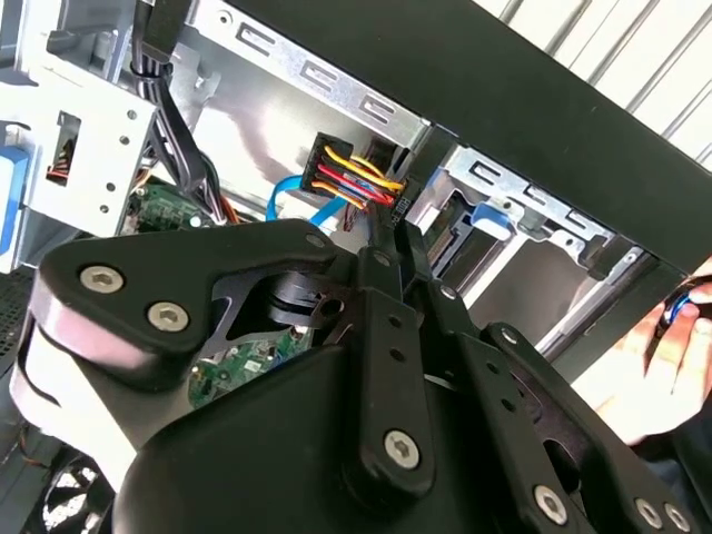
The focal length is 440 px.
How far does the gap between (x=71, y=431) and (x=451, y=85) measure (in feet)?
0.445

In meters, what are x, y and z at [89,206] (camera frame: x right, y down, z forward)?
(-0.103, -0.022, 0.169)

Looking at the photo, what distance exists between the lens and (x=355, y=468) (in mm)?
63

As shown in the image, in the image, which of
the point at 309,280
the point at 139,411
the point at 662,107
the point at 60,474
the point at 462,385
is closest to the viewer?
the point at 139,411

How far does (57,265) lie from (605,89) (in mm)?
361

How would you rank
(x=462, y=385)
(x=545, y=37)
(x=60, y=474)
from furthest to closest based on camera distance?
(x=60, y=474), (x=545, y=37), (x=462, y=385)

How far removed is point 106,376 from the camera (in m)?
0.070

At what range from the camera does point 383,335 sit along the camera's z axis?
0.298ft

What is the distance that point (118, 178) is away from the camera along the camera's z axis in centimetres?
16.4

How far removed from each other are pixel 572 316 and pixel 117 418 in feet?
0.634

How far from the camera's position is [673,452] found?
1.814 feet

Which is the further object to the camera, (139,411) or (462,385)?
(462,385)

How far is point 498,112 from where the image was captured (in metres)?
0.147

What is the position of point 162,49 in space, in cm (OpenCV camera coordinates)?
(-6.0, -6.7, 13.6)

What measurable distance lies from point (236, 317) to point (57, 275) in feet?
0.154

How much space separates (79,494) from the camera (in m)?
0.344

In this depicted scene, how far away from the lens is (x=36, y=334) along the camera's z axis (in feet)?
0.233

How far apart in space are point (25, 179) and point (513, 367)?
182 millimetres

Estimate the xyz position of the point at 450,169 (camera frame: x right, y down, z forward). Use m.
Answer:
(0.035, -0.035, 0.163)

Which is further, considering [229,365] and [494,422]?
[229,365]

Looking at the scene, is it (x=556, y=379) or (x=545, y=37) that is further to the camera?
(x=545, y=37)

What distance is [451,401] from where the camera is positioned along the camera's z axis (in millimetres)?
93
